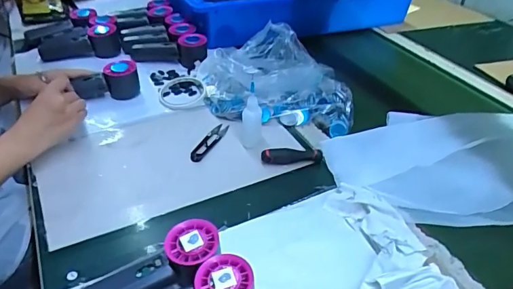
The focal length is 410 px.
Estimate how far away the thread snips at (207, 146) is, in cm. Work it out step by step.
Edge pixels: (227, 125), (192, 161)
True span ≈ 8.0 cm
Span in pixels = √((227 − 192)² + (161 − 125)²) = 50 px
Distance = focal length × true span / span in pixels = 410 × 8.0 / 50 = 65.6 cm
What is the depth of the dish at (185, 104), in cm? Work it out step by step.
Edge pixels: (158, 92), (205, 92)
True span ≈ 8.7 cm
Span in pixels = 205 − 158 = 47 px
Distance = focal length × true span / span in pixels = 410 × 8.7 / 47 = 75.9 cm
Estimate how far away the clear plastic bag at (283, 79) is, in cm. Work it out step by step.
Edge pixels: (197, 69), (352, 97)
True span ≈ 28.4 cm
Span in pixels = √((352 − 197)² + (97 − 69)²) = 158 px
Distance = focal length × true span / span in pixels = 410 × 28.4 / 158 = 73.7 cm
